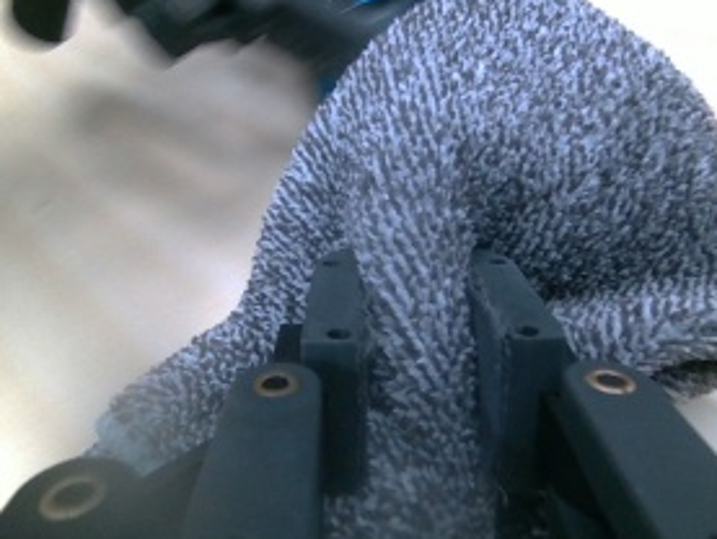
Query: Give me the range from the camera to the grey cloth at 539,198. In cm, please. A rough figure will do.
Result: Close to 9 cm.
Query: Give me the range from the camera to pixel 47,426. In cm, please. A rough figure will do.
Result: Close to 18 cm.
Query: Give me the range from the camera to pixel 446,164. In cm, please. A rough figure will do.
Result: Close to 9 cm.
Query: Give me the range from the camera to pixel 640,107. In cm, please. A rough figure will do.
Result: Close to 9 cm.
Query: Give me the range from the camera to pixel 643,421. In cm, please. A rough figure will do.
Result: Close to 6 cm.
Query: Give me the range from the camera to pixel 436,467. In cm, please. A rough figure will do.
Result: Close to 8 cm.
